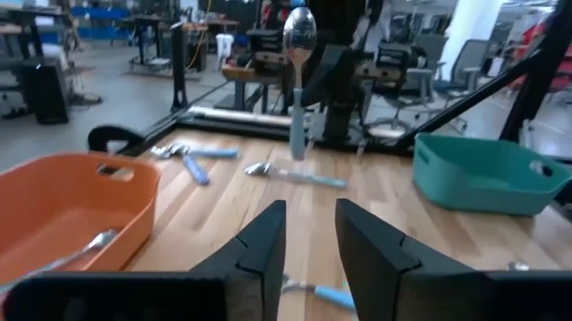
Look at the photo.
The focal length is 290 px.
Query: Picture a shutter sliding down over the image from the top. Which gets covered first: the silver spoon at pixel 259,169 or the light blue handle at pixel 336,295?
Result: the silver spoon
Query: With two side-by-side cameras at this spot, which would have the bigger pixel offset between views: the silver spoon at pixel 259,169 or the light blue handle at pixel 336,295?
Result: the light blue handle
